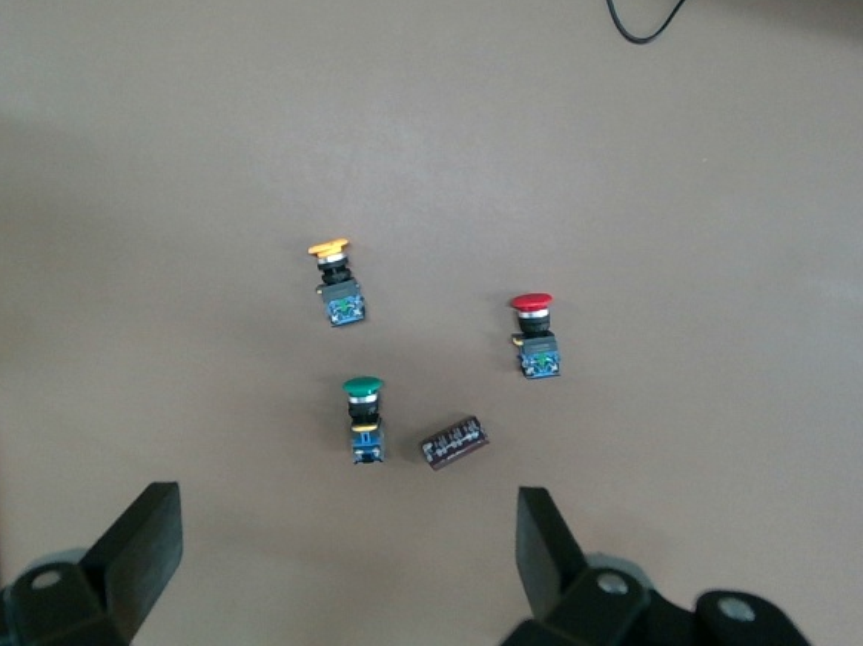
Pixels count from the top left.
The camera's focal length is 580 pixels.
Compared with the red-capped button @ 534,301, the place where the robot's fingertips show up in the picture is lower.
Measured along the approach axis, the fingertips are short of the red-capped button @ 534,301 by 38 centimeters.
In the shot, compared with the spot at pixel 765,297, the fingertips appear lower.
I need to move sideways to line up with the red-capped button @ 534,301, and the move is 15 centimeters to the right.
